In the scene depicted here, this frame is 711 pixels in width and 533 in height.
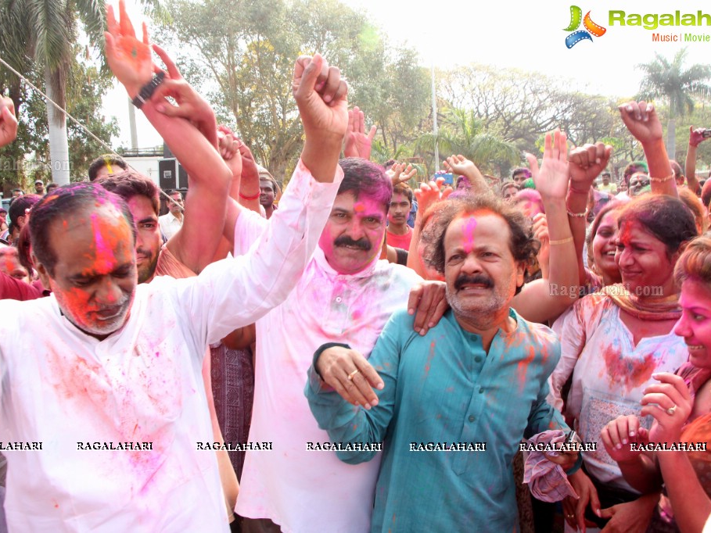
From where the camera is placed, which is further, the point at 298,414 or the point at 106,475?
the point at 298,414

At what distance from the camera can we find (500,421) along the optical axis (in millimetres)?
2029

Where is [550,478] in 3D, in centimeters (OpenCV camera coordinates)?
(68, 74, 207)

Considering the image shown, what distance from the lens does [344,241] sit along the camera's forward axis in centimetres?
236

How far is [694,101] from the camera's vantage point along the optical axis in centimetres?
3141

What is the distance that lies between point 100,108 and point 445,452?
22.5 m

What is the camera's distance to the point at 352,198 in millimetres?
2396

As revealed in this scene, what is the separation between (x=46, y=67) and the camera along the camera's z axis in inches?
553

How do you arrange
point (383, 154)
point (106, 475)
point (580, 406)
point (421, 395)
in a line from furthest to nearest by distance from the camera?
point (383, 154) → point (580, 406) → point (421, 395) → point (106, 475)

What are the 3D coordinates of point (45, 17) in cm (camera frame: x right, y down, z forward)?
(-729, -587, 1393)

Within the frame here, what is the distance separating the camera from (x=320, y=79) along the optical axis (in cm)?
163

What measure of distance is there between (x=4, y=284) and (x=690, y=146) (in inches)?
246

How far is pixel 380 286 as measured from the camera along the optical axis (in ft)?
7.84

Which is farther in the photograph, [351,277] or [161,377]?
[351,277]

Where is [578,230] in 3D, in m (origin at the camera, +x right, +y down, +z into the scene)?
(1.00, -0.16, 2.68)

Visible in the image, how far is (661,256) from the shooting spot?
2.36 metres

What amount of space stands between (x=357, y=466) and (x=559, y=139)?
1716 mm

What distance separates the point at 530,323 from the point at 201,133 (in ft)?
4.75

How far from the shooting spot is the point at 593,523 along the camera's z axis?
220 centimetres

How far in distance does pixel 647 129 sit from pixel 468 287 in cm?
156

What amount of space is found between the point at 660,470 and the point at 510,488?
49 centimetres

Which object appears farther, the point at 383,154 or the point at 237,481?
the point at 383,154

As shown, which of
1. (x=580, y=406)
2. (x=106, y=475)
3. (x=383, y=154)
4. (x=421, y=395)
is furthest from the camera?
(x=383, y=154)
